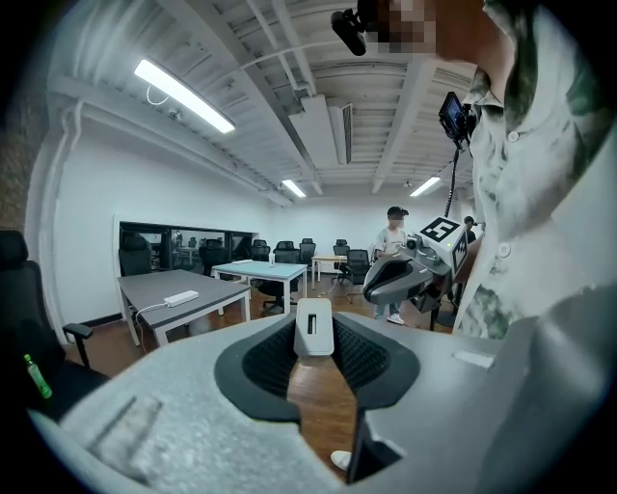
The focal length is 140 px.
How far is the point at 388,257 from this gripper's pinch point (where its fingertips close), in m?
0.19

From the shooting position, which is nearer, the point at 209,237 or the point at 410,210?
the point at 209,237

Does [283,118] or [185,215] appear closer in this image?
[283,118]

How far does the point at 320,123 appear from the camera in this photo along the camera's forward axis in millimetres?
1409

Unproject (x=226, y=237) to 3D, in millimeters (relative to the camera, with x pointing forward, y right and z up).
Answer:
(3191, -1976, 159)

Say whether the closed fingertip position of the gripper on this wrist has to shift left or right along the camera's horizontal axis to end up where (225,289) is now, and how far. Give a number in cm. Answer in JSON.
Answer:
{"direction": "left", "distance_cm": 61.5}

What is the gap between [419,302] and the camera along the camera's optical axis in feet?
0.67

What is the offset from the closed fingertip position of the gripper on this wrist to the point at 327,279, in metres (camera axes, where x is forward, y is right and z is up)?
(3.724, 0.485, -0.887)

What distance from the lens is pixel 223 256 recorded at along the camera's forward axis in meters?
2.14

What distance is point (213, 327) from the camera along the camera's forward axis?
143.6cm

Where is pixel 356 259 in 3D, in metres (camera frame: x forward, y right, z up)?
(2.659, 0.891, -0.275)

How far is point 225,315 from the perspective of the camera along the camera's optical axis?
5.829 feet

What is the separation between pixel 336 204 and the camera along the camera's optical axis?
13.599 feet

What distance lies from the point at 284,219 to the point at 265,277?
326.8 centimetres

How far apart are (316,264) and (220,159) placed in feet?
10.59

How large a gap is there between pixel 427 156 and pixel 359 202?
83.35 inches

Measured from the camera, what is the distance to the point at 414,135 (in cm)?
168.6

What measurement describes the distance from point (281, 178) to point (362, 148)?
2.14 m

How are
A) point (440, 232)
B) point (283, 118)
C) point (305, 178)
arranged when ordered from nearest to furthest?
point (440, 232) → point (283, 118) → point (305, 178)

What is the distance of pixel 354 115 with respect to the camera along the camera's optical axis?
5.015 ft

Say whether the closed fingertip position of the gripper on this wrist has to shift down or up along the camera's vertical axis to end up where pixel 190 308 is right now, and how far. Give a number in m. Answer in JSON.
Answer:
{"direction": "down", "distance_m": 0.288}

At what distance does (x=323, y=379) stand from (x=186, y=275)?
1547mm

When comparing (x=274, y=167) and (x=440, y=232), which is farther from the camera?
(x=274, y=167)

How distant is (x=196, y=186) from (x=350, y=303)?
3372mm

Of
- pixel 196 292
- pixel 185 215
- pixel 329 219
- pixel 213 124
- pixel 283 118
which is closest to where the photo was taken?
pixel 196 292

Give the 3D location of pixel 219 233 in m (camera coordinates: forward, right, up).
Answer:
(2.946, -2.004, 0.257)

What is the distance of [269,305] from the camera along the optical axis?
223.3cm
